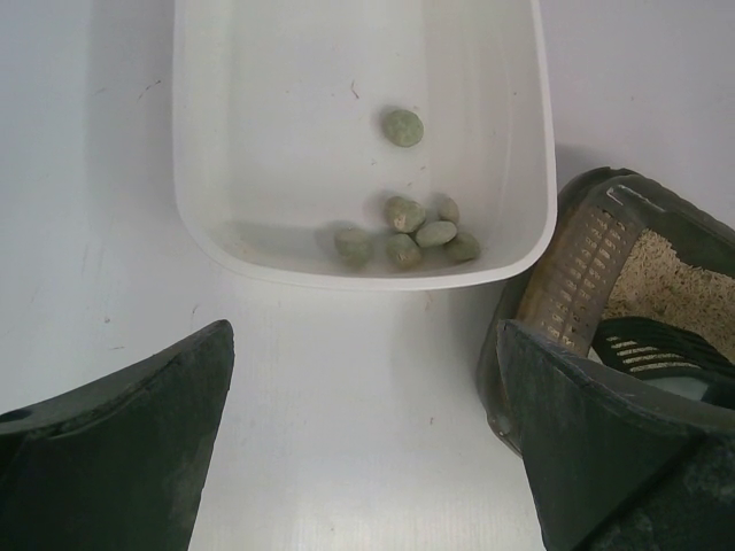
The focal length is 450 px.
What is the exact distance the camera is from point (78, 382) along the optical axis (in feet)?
1.04

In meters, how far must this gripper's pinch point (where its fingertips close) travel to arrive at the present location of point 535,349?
0.06

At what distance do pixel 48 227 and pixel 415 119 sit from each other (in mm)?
301

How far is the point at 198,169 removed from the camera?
0.31 metres

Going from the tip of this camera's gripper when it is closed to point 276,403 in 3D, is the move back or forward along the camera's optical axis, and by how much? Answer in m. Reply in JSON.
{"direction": "forward", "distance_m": 0.196}

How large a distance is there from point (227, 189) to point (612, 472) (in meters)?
0.34

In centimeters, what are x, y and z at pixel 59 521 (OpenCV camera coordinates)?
(-4.9, 3.8, 6.9)

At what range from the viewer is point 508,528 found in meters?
0.37

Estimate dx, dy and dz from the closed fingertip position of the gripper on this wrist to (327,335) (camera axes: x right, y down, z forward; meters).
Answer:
(-0.033, 0.030, 0.213)

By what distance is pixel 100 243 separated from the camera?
33.5 cm

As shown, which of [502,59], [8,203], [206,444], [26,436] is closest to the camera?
[26,436]

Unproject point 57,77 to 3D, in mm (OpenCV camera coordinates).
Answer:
(-246, -156, 347)

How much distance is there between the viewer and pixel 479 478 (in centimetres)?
37.2

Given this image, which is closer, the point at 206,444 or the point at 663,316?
the point at 206,444

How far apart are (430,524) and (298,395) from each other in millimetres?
149

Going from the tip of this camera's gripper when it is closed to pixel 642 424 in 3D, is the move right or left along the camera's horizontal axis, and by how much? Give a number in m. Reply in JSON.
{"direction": "right", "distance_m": 0.045}

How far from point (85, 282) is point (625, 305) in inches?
17.76

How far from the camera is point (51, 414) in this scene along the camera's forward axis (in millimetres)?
76

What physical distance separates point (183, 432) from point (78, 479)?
1.53 inches

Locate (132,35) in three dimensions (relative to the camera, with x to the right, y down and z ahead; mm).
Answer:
(-197, -200, 366)

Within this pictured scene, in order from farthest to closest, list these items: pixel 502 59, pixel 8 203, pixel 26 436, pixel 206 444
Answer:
1. pixel 502 59
2. pixel 8 203
3. pixel 206 444
4. pixel 26 436

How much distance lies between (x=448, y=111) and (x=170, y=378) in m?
0.38

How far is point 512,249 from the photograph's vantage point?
0.35 metres

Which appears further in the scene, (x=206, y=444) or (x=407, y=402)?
(x=407, y=402)

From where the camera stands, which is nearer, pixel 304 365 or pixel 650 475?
pixel 650 475

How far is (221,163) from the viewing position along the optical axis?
359 millimetres

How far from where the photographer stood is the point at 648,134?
476 millimetres
